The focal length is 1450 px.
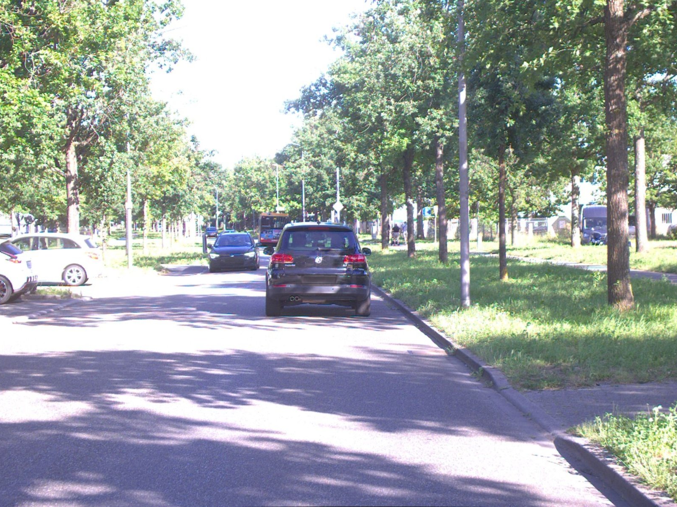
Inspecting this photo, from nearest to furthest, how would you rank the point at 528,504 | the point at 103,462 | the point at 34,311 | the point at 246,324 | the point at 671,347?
the point at 528,504, the point at 103,462, the point at 671,347, the point at 246,324, the point at 34,311

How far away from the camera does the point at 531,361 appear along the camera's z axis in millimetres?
14589

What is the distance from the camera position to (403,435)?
1054 cm

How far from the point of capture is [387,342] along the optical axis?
1896cm

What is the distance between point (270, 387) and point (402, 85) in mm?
32380

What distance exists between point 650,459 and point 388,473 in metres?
1.61

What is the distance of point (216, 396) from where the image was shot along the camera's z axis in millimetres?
12982

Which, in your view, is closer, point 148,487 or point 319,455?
point 148,487

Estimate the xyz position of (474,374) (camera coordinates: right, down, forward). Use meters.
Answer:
(1.41, 1.25, 15.00)

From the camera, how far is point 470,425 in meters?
11.2

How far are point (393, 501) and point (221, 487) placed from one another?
3.61 feet

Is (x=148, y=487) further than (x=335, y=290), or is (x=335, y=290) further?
(x=335, y=290)

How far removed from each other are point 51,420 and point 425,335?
30.8ft

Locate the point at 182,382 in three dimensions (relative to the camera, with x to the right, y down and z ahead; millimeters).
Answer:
(-1520, 1250, 14166)

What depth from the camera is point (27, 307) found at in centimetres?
2829

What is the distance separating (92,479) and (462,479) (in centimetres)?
225

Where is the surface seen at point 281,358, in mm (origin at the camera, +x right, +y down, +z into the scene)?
(-663, 1200, 16752)

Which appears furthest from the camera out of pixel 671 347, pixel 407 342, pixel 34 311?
pixel 34 311

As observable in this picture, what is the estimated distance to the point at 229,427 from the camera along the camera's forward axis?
431 inches

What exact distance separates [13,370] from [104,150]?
4516cm

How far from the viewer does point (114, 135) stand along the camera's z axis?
1918 inches

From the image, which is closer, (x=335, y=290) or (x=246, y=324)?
(x=246, y=324)

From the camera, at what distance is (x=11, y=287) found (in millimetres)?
31949
